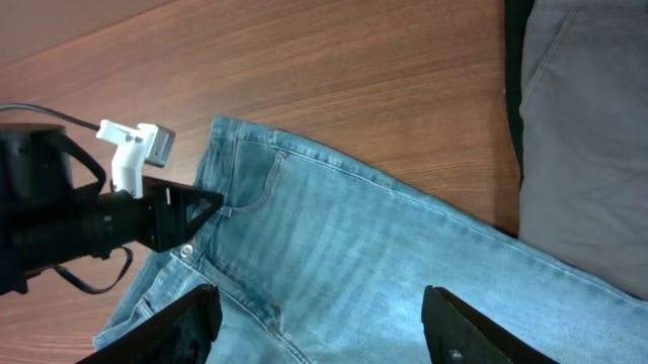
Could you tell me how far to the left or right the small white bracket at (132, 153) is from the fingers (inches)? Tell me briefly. Maybe 7.3 inches to the left.
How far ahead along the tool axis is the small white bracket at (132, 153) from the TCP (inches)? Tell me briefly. 9.0 inches in the pointing direction.
